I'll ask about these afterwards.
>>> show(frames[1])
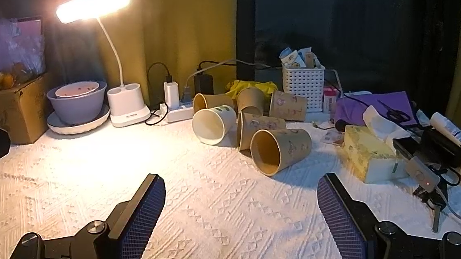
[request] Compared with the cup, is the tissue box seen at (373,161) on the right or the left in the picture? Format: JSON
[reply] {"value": "right"}
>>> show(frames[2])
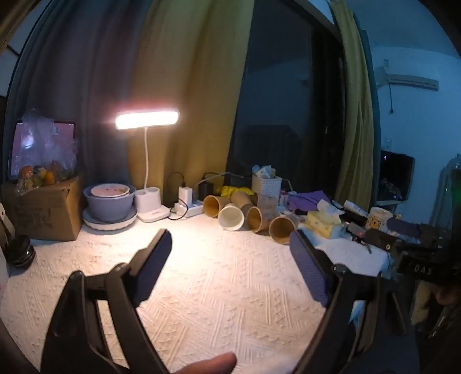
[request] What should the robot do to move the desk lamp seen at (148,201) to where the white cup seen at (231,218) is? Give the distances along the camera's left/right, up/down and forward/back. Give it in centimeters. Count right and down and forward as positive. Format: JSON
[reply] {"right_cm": 25.6, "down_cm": 4.4, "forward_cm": -0.7}
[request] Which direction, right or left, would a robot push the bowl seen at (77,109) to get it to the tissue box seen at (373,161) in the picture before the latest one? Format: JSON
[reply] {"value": "right"}
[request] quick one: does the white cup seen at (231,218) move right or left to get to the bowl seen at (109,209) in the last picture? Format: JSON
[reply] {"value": "left"}
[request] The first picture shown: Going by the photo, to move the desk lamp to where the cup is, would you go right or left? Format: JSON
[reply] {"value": "right"}
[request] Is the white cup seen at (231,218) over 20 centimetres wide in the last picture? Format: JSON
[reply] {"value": false}
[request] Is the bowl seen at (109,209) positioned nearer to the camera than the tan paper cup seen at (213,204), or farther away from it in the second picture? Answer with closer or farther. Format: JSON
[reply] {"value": "closer"}
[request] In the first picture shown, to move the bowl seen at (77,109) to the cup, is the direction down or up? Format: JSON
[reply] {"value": "down"}
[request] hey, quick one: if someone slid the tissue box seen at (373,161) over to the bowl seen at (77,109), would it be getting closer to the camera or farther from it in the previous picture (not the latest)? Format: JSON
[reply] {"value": "farther"}
